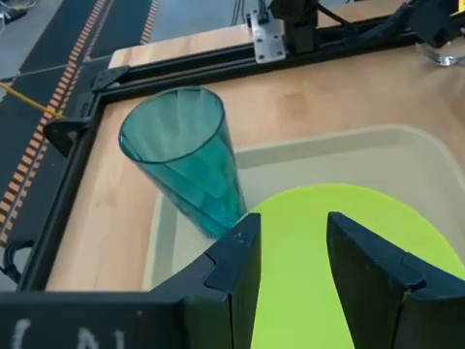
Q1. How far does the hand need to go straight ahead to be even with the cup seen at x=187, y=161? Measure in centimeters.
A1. ~13.5 cm

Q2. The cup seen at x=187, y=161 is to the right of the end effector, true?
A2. nope

